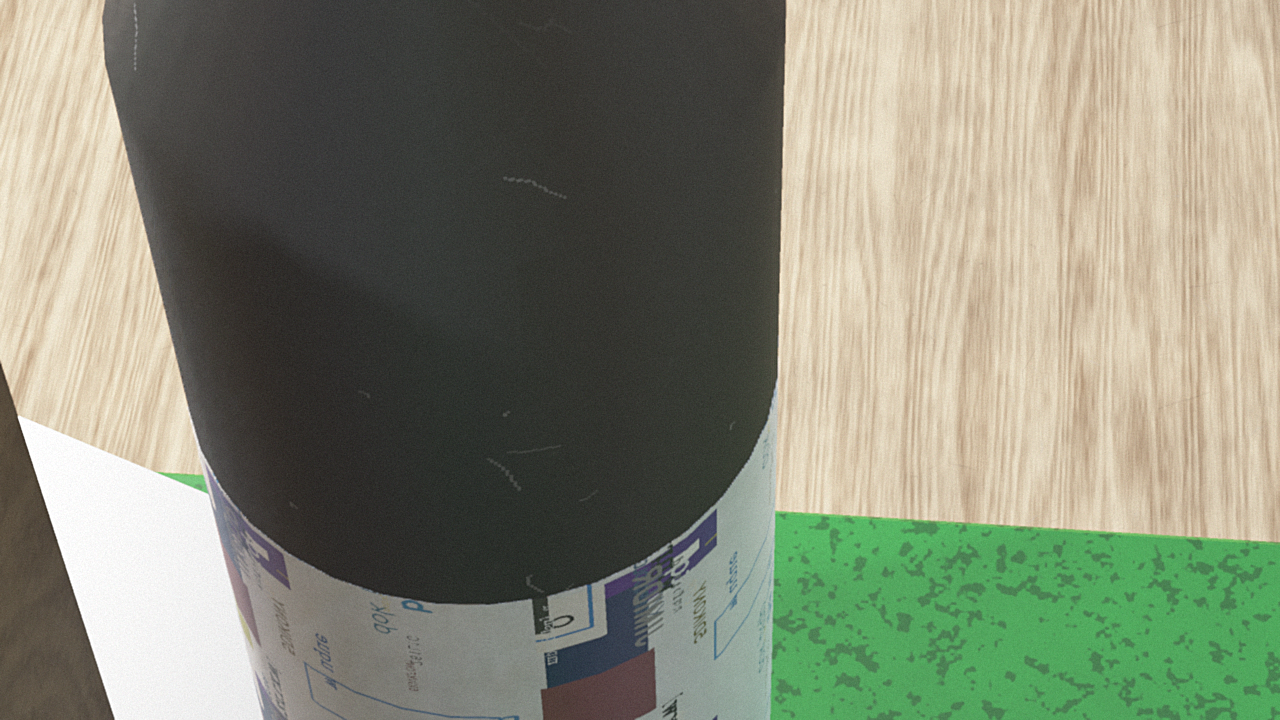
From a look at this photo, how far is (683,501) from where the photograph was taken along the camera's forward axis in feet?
1.460

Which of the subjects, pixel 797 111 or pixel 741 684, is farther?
pixel 797 111

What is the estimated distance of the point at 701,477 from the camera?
445mm

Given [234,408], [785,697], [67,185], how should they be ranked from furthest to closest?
1. [67,185]
2. [785,697]
3. [234,408]

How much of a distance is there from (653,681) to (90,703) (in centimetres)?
8.5

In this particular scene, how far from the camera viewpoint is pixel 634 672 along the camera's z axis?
473mm

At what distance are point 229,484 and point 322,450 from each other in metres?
0.036

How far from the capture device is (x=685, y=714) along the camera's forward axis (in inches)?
19.44

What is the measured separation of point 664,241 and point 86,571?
0.886 feet

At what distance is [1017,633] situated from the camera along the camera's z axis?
2.042ft

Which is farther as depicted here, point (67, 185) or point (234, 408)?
point (67, 185)

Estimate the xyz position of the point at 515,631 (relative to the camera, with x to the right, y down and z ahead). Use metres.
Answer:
(-0.018, 0.039, 0.452)

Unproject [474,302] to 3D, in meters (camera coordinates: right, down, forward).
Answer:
(-0.020, -0.007, 0.388)

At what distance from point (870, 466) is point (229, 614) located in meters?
0.957

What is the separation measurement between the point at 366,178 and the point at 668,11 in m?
0.042

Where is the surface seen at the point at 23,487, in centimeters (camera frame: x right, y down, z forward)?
(-7.8, 1.6, 40.3)

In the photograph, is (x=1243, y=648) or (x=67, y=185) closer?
(x=1243, y=648)

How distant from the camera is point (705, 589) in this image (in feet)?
1.542

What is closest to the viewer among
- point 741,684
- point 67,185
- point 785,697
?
point 741,684

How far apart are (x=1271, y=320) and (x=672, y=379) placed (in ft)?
4.041

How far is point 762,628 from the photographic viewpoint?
20.07 inches

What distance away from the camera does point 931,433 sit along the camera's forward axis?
157.4 centimetres

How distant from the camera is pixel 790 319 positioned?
1616 mm
